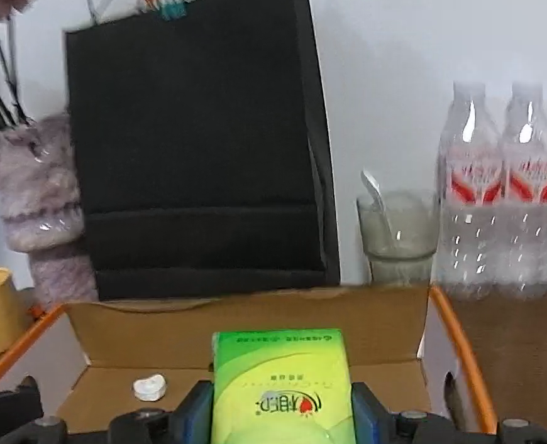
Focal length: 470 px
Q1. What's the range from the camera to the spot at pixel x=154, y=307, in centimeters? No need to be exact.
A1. 38 cm.

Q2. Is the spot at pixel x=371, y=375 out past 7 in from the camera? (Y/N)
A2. Y.

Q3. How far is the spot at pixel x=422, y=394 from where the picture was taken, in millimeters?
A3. 326 mm.

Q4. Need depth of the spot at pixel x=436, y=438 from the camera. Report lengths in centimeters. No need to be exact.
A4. 8 cm.

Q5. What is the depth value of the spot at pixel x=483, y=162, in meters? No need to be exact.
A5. 0.42 m.

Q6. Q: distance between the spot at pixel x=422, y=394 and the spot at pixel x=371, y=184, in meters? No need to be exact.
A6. 0.25 m.

